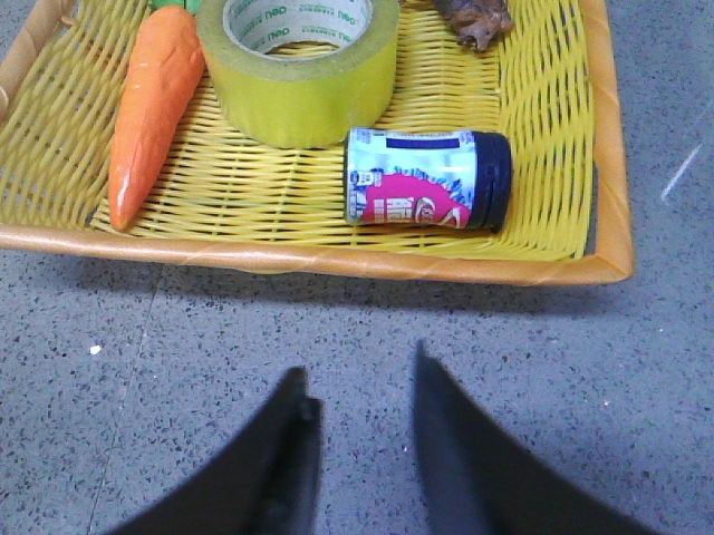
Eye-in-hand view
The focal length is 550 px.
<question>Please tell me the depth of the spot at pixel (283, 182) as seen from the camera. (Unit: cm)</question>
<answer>about 31 centimetres</answer>
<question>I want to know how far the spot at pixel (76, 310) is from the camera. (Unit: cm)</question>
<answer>about 28 centimetres</answer>
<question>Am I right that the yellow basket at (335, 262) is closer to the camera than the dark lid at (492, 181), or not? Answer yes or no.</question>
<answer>yes</answer>
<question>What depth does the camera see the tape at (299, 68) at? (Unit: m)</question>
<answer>about 0.28 metres</answer>
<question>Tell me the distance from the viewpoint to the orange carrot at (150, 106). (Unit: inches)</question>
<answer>about 12 inches</answer>
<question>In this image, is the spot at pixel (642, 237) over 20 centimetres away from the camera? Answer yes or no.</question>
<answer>yes</answer>
